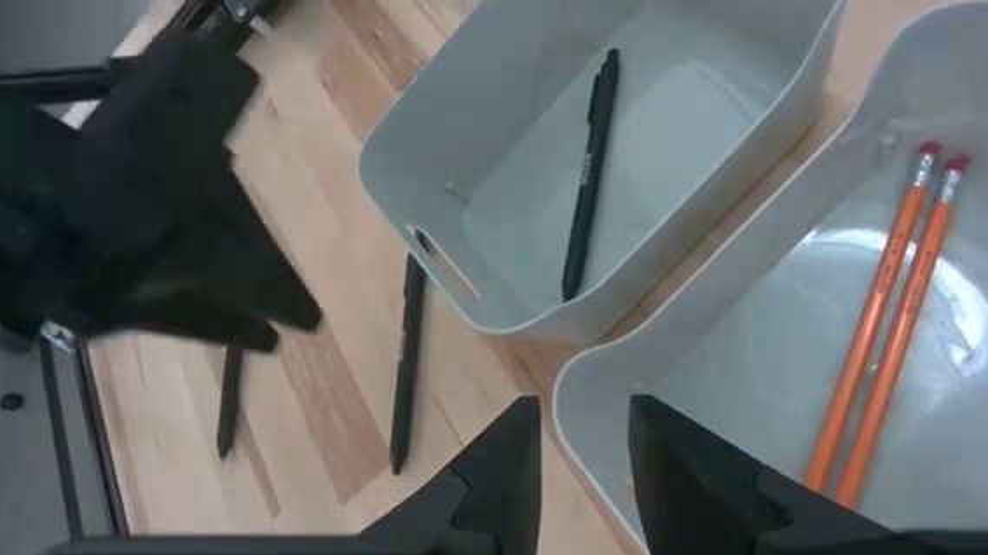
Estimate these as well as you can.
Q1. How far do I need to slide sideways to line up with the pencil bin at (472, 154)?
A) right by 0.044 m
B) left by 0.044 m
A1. B

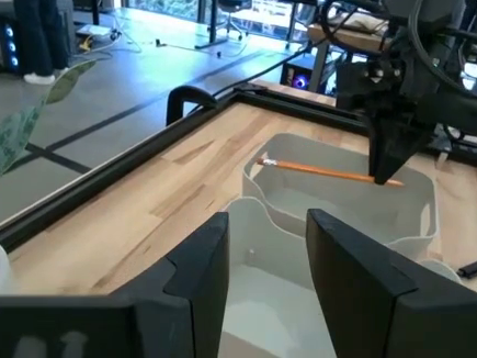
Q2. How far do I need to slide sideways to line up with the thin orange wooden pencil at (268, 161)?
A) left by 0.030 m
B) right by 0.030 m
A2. B

